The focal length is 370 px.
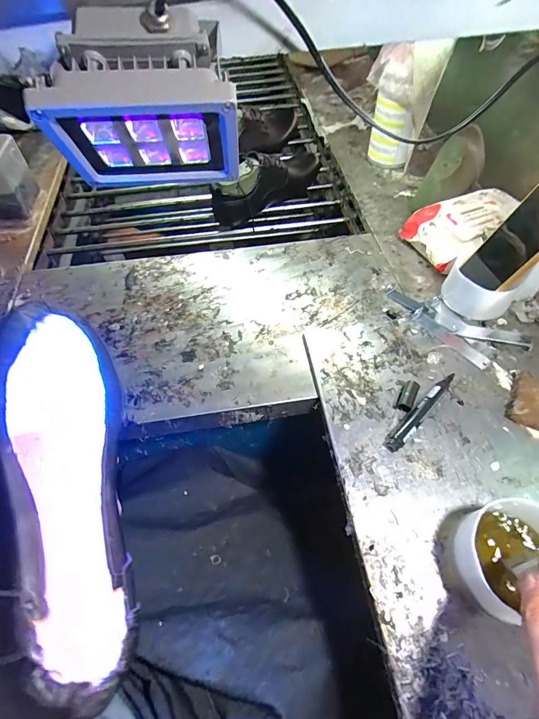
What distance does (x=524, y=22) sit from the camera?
0.290 m

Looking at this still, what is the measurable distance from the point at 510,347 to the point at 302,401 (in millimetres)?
281

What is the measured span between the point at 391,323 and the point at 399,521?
0.255 m

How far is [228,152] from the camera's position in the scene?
255 millimetres

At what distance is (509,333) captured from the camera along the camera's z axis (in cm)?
48.7

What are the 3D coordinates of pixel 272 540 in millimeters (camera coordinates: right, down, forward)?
(4, 270, 547)

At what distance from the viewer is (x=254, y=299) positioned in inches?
21.18

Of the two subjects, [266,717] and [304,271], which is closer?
[266,717]

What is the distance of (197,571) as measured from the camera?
0.484 metres

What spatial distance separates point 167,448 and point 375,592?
0.419 metres

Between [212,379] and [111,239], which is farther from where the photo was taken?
[111,239]

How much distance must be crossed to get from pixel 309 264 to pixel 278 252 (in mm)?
56

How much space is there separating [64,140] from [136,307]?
1.067ft

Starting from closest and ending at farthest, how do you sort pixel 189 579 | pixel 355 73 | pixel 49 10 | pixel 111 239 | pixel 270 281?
pixel 49 10 → pixel 189 579 → pixel 270 281 → pixel 111 239 → pixel 355 73

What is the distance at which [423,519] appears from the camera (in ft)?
1.190

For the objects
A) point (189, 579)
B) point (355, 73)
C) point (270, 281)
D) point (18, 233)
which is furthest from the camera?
point (355, 73)

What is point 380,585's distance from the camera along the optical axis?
0.334m

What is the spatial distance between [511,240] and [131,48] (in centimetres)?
46.7

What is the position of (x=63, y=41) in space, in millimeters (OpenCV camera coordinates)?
(-117, -181, 208)

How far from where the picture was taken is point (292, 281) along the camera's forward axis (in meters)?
0.562

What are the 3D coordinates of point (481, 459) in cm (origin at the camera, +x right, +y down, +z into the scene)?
(22.8, 10.7, 39.3)

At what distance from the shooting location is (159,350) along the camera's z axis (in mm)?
494

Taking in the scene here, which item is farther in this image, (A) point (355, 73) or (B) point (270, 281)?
(A) point (355, 73)
